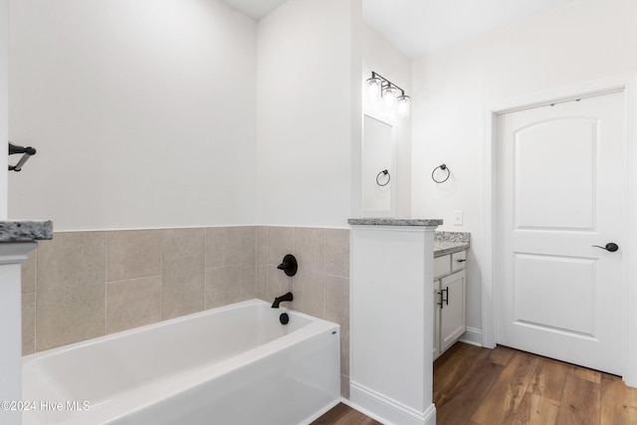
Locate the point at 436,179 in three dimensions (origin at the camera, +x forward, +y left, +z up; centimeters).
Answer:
(285, -110, 31)

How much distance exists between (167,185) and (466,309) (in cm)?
251

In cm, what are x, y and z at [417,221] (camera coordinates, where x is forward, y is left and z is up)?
(150, -49, -4)

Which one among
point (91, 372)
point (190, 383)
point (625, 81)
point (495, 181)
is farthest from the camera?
point (495, 181)

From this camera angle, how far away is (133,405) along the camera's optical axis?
1.04 metres

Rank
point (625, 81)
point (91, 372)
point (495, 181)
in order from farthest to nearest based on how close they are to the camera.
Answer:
point (495, 181) → point (625, 81) → point (91, 372)

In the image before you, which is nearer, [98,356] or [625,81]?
[98,356]

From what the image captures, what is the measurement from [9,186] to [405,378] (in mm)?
2083

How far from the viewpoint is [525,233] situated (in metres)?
2.43

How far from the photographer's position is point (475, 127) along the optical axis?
261 centimetres

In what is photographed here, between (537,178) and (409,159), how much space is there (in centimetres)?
106

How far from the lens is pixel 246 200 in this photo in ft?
7.53

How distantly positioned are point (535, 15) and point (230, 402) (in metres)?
3.22

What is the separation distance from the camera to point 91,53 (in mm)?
1588

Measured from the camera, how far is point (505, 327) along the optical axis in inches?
98.7

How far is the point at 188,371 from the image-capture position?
1.82 meters

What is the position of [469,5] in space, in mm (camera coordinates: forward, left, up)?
(2260, -1113, 1529)

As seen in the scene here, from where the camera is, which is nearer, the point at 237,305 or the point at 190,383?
the point at 190,383

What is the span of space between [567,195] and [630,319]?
87 centimetres

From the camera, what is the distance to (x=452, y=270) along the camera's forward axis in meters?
2.33

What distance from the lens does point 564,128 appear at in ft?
7.37

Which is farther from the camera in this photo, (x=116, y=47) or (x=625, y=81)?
(x=625, y=81)

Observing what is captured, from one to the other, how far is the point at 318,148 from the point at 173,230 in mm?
1032
